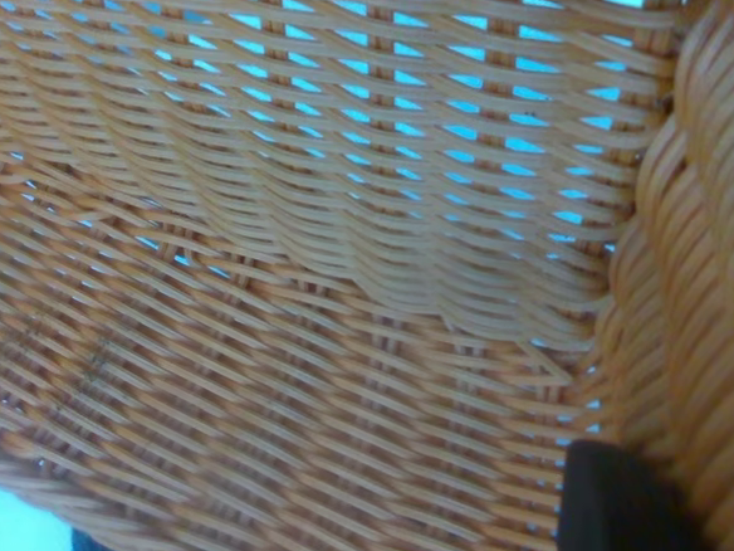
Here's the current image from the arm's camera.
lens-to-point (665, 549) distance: 8.8cm
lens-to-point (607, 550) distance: 8.9cm
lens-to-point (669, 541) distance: 9.0cm
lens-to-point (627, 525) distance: 9.4cm
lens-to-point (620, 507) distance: 9.8cm
